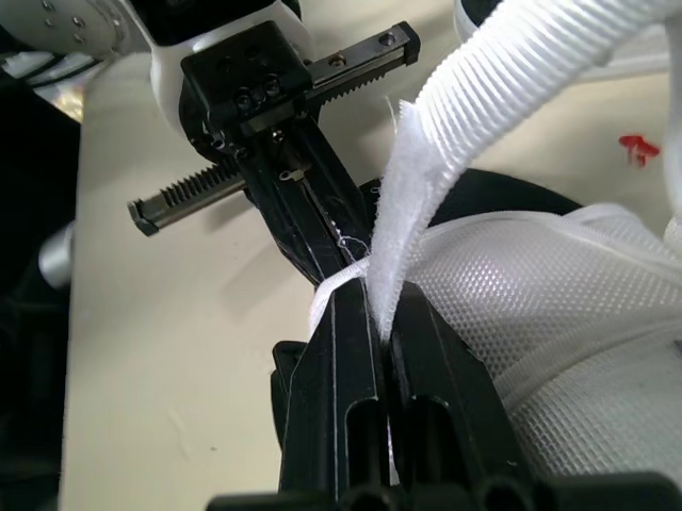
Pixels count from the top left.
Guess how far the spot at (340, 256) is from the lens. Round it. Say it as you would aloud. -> thirteen centimetres
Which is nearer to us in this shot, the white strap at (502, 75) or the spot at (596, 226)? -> the white strap at (502, 75)
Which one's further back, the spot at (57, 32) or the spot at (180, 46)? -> the spot at (57, 32)
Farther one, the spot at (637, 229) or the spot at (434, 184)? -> the spot at (637, 229)
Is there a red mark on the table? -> Yes, there is a small red smudge on the pale tabletop toward the right.
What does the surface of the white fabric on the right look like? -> It is a mesh covered in a fine grid of tiny holes.
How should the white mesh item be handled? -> Gently, without snagging the mesh.
